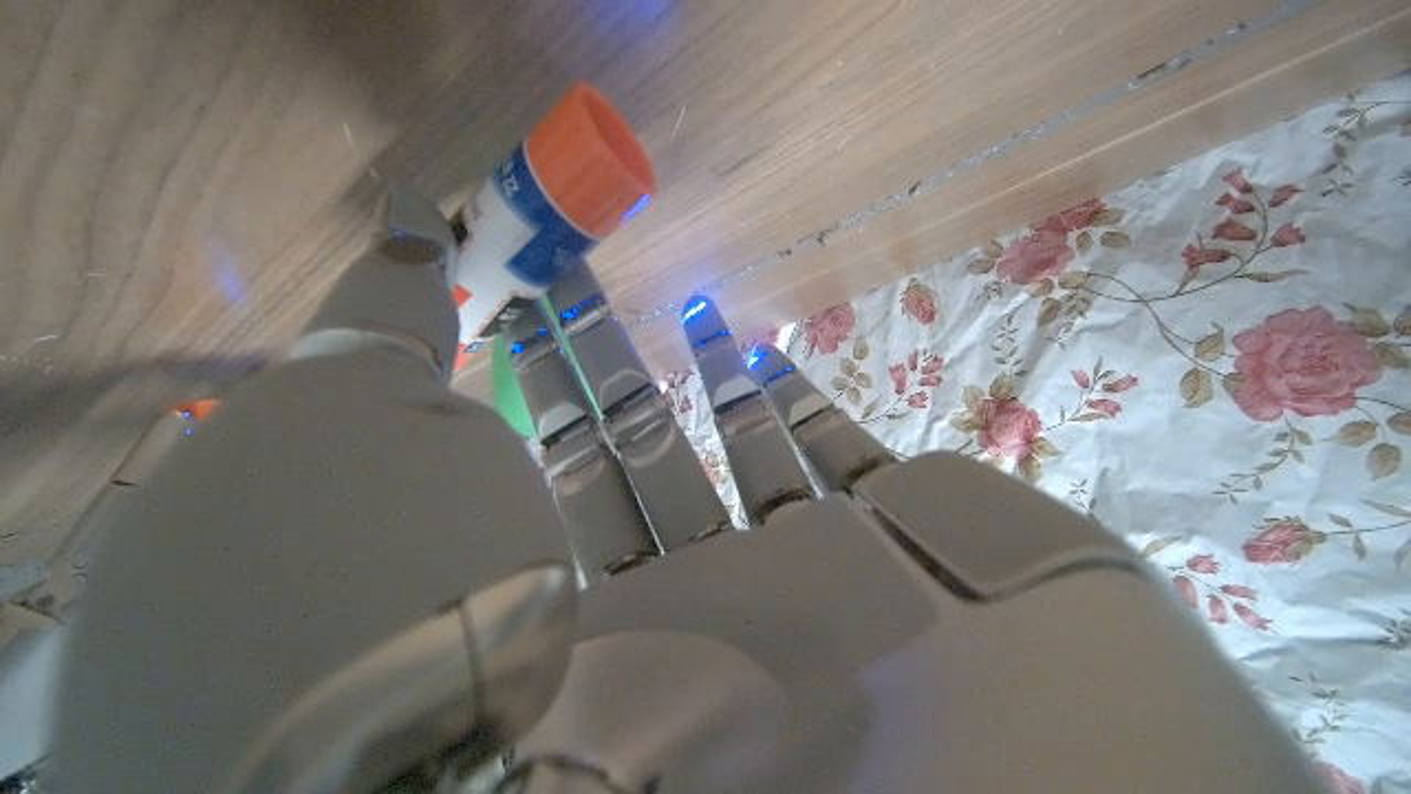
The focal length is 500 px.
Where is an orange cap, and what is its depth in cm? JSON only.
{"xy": [585, 153], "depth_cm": 9.9}
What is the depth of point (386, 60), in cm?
11.4
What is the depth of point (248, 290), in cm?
18.5
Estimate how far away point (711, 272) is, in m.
0.33
